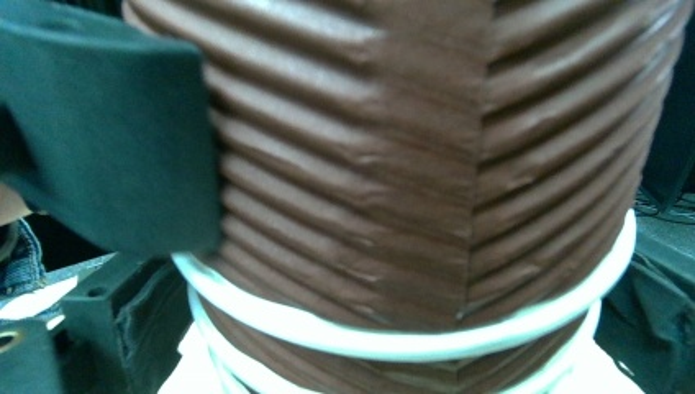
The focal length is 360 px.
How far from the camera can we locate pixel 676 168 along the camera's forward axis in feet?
4.26

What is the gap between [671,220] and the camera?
4.531 feet

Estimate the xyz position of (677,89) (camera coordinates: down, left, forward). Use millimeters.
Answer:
(-378, -1167, 1251)

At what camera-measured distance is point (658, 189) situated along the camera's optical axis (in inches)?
55.02

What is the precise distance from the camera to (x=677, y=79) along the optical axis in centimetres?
124.6

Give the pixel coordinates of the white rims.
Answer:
(410, 340)

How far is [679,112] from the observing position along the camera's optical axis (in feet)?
4.11

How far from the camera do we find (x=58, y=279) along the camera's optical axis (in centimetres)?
45.6

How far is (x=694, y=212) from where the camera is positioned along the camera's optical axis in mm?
1413

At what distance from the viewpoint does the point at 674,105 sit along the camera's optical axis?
4.163 ft
